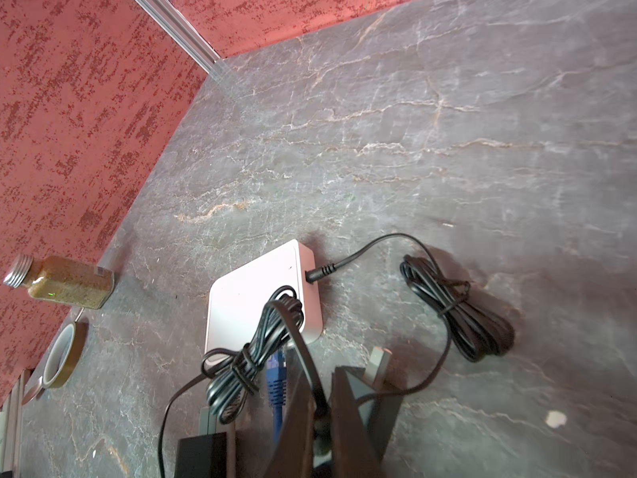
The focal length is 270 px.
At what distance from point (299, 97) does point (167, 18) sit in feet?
1.420

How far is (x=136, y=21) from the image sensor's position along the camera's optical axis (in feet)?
1.709

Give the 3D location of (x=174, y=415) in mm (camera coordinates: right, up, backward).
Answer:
(-132, -151, -250)

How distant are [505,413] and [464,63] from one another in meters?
0.221

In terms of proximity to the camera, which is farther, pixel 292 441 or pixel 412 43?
pixel 412 43

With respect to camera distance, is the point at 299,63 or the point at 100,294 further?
the point at 100,294

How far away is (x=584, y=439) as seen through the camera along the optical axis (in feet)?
0.361

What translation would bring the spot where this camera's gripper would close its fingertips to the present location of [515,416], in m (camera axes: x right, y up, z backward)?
(0.090, -0.027, -0.028)

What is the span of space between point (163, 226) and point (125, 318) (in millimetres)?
130

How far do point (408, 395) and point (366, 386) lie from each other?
0.028 metres

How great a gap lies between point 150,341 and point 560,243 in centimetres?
38.3

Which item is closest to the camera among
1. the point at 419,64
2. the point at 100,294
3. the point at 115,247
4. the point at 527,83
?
the point at 527,83

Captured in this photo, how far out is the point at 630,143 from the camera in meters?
0.133

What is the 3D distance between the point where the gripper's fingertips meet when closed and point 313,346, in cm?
10.2

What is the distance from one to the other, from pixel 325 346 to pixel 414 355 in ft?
0.199

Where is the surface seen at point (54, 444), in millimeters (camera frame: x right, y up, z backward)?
(-347, -252, -358)

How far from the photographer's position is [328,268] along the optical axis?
19.4cm

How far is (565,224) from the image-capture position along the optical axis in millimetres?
137

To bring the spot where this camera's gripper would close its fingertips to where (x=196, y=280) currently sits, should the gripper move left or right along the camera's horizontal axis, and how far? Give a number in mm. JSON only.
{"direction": "left", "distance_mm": 138}

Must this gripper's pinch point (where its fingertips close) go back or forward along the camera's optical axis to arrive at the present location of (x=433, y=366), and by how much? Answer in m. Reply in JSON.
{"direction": "forward", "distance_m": 0.053}

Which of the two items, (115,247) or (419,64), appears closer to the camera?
(419,64)

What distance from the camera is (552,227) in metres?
0.140

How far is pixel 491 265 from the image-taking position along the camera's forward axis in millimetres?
150

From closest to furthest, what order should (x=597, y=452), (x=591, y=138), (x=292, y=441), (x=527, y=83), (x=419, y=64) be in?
(x=292, y=441)
(x=597, y=452)
(x=591, y=138)
(x=527, y=83)
(x=419, y=64)

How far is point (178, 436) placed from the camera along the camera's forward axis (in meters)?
0.238

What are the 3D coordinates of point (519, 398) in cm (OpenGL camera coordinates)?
(9.2, -6.8, -12.5)

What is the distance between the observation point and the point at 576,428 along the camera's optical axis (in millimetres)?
112
